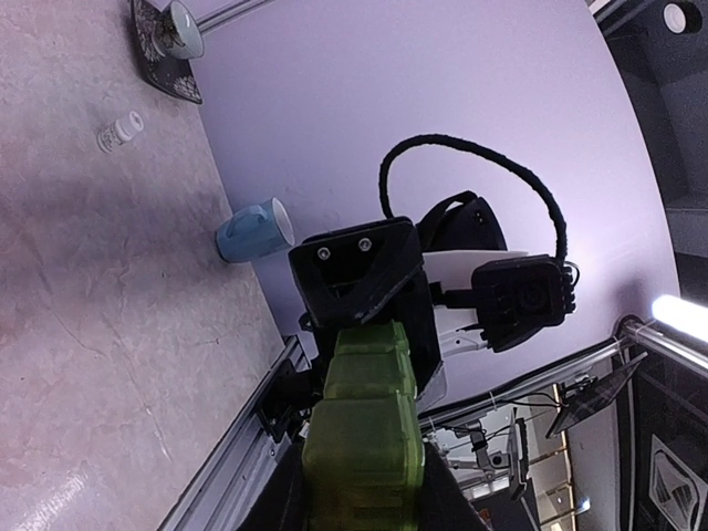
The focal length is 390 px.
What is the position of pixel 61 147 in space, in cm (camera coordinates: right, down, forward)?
(-28.4, -11.4, 29.2)

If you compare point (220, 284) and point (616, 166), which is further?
point (616, 166)

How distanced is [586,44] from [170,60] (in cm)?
88.1

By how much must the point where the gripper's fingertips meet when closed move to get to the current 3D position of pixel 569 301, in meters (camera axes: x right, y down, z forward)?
(0.109, -0.032, 0.087)

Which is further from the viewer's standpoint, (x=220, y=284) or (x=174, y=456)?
(x=220, y=284)

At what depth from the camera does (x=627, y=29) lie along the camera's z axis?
1.987 metres

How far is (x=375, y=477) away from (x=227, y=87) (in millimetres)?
864

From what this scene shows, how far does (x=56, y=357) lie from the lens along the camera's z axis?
0.228 metres

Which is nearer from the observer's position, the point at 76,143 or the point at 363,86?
the point at 76,143

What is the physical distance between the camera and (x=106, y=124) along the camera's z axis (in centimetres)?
37.6

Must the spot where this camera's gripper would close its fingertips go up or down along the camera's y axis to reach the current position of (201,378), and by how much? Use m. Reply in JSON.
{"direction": "down", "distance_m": 0.081}

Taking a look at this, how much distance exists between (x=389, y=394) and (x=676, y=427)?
3954 millimetres

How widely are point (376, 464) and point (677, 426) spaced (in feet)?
12.976

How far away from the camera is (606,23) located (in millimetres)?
1948

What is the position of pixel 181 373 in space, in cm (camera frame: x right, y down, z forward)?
(-18.8, 11.6, 38.6)

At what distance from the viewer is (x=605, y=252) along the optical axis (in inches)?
29.69

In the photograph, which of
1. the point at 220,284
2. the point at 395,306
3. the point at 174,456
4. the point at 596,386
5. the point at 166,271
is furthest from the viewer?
the point at 596,386

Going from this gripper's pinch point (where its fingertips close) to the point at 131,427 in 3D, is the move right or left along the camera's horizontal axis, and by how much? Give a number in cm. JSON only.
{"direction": "left", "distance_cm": 19.3}

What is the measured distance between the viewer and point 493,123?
0.738 metres

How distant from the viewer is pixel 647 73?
2.028m

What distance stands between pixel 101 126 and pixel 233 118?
17.18 inches

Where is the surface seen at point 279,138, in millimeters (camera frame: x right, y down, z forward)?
(-157, -263, 771)

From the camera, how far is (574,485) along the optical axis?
437.3cm

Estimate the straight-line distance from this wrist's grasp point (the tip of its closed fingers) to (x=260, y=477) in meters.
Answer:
0.431

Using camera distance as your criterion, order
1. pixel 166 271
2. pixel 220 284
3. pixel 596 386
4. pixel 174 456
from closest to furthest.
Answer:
pixel 174 456
pixel 166 271
pixel 220 284
pixel 596 386

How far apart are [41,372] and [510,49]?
3.052 feet

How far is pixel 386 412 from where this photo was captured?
82 millimetres
